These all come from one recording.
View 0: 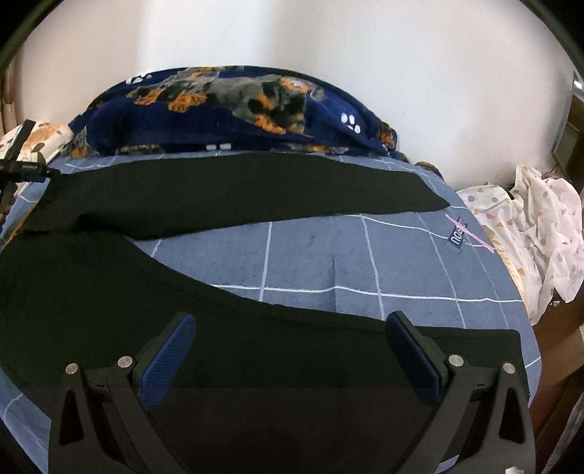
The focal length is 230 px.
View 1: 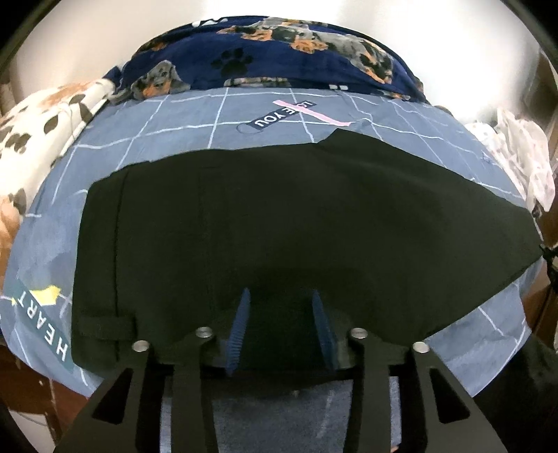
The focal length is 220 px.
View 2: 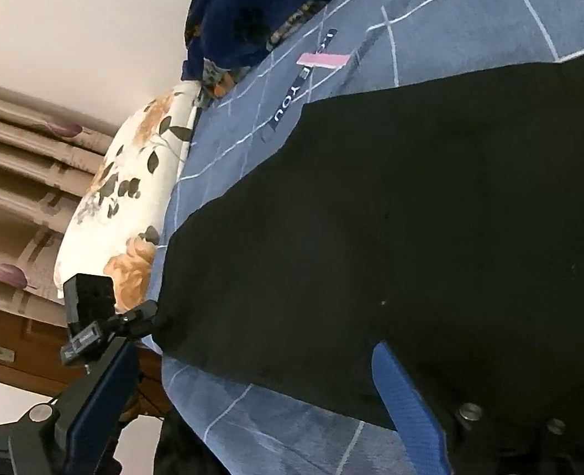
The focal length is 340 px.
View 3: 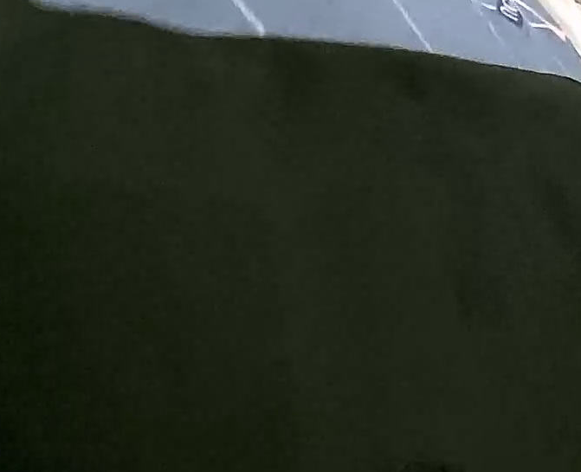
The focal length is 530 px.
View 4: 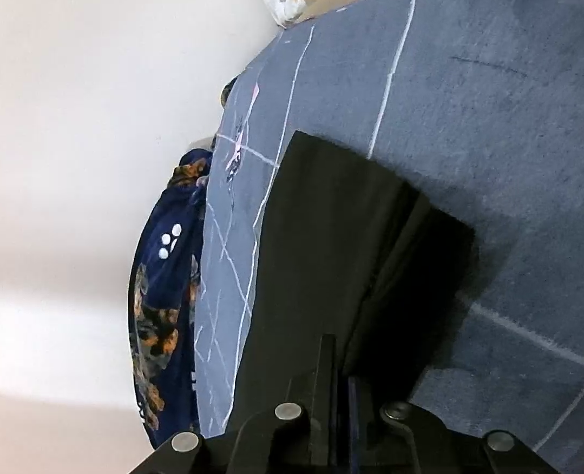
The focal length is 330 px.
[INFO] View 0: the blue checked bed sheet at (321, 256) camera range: 24.6 cm.
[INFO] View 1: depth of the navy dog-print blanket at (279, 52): 30.8 cm.
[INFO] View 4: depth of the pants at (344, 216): 14.2 cm.
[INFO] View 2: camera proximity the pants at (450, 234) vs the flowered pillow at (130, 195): The pants.
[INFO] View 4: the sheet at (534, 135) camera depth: 7.5 cm.
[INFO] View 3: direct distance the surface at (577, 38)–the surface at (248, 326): 87.4 cm.
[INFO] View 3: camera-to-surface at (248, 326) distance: 12.0 cm.
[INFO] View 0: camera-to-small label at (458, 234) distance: 33.1 cm.
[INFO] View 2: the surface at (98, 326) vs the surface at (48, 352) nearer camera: The surface at (98, 326).
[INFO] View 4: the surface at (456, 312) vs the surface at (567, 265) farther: The surface at (456, 312).
